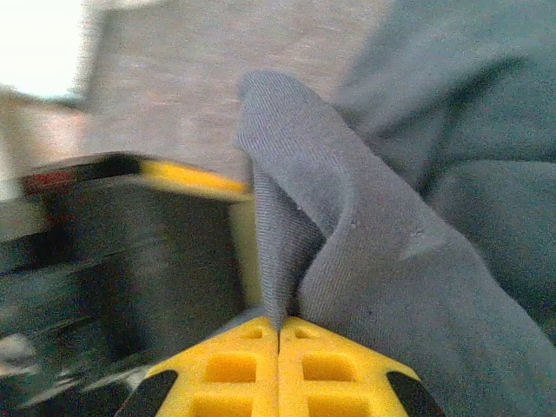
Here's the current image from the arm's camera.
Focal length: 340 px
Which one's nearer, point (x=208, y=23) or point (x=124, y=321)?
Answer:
Going with point (x=124, y=321).
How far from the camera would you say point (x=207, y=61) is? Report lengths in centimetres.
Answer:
32.8 centimeters.
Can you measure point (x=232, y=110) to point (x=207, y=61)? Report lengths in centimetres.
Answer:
I get 6.7 centimeters.
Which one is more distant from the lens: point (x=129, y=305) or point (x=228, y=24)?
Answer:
The more distant is point (x=228, y=24).
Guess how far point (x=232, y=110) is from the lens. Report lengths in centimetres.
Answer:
Somewhere near 30.2 centimeters.
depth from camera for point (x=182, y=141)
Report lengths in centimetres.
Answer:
I'd say 34.7 centimeters.
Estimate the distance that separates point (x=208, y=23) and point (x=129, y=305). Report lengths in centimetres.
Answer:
Roughly 30.5 centimeters in a straight line.
